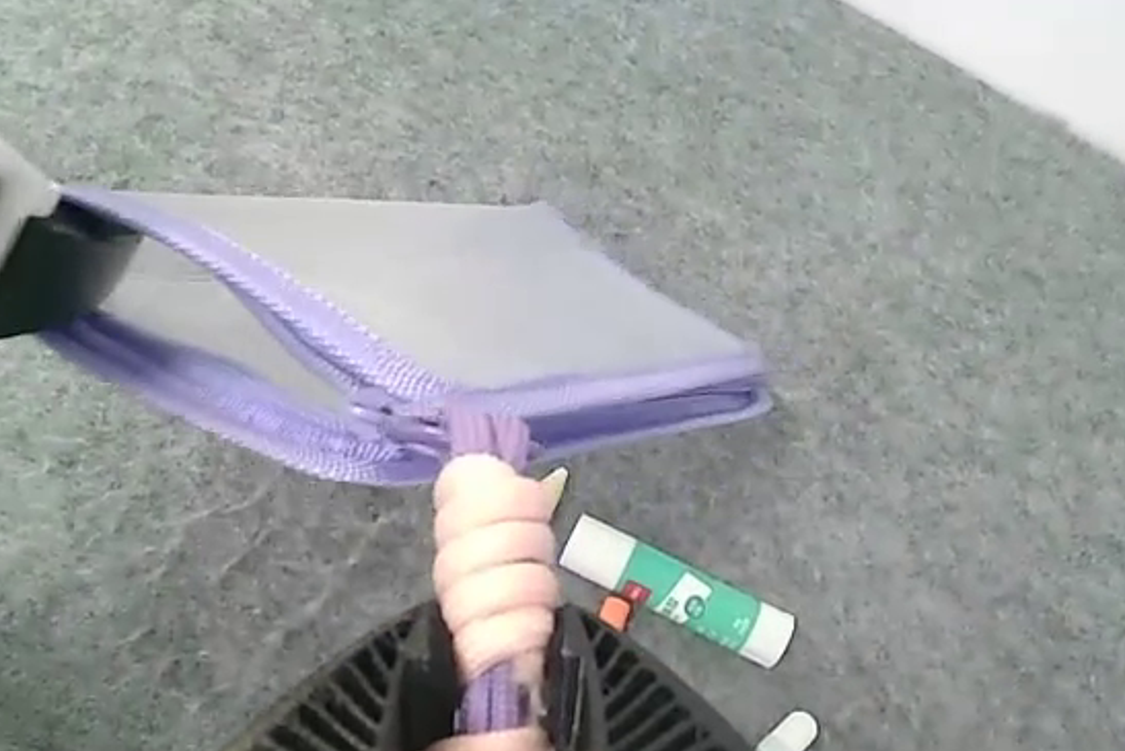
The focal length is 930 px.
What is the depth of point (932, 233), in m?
0.411
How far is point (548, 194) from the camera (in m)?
0.404
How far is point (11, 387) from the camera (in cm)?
34.0
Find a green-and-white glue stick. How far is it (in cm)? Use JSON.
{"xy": [603, 554], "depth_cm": 31.7}
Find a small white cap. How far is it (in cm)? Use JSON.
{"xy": [796, 733], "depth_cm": 31.3}
